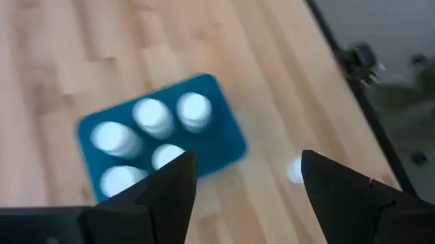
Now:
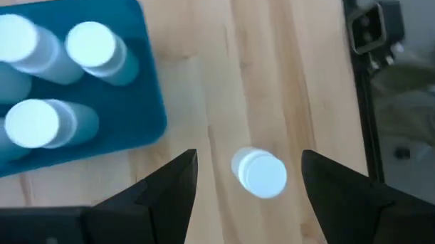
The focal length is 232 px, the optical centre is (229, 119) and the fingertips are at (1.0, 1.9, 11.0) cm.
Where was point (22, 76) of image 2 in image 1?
[139, 137]
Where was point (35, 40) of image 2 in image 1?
[161, 111]
